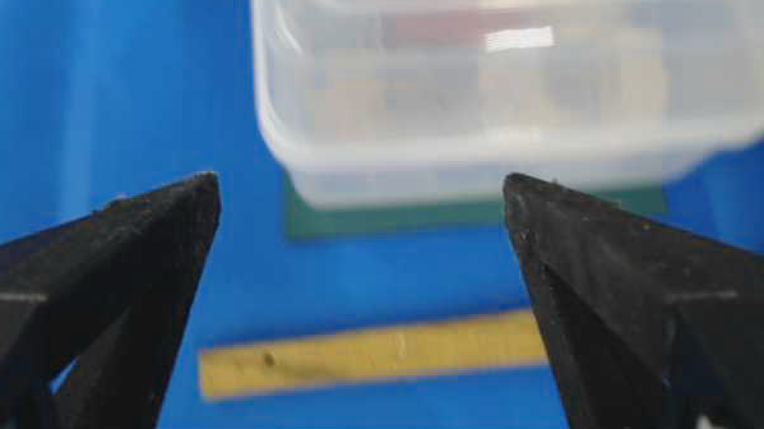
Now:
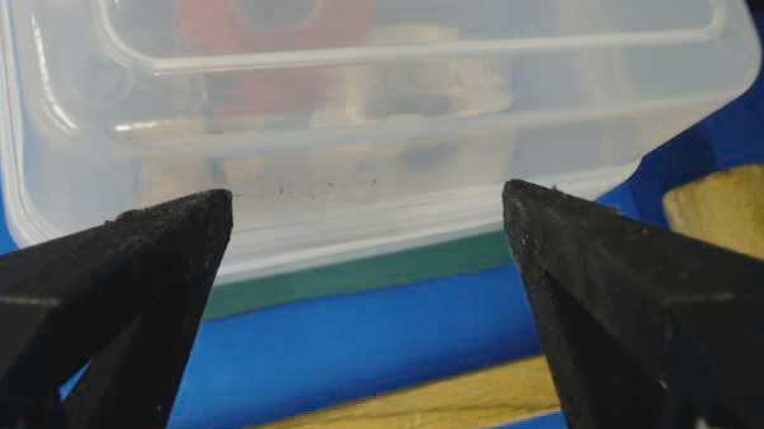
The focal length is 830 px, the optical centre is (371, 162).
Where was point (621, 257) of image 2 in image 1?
on the gripper
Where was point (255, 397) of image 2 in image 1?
[390, 290]
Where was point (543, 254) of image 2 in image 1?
on the gripper
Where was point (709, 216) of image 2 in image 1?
out of view
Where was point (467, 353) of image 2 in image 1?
hidden
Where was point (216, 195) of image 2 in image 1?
on the gripper
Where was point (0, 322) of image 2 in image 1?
on the gripper
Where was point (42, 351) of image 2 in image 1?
on the gripper
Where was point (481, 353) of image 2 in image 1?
hidden
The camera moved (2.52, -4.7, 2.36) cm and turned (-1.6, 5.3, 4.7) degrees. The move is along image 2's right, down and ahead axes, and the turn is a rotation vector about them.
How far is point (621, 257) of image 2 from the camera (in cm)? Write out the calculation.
In image 1: it moves with the camera, so can't triangulate
Depth by eye ~ 10.4 cm
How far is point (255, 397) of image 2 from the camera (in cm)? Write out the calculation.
In image 1: (390, 290)
Lens distortion: small
Corrected for the turn = (390, 290) rotated by (1.6, -5.3, -4.7) degrees = (323, 268)
Disparity in y = 268 - 397 = -129 px
Pixels from centre = 268 - 162 = 106 px
Depth = (focal length * move down - pixels from centre * move ahead) / disparity = (830 * (-4.7) - 106 * 2.36) / (-129) = (-3901 - 250.16) / (-129) = -4151.16 / (-129) = 32.2 cm
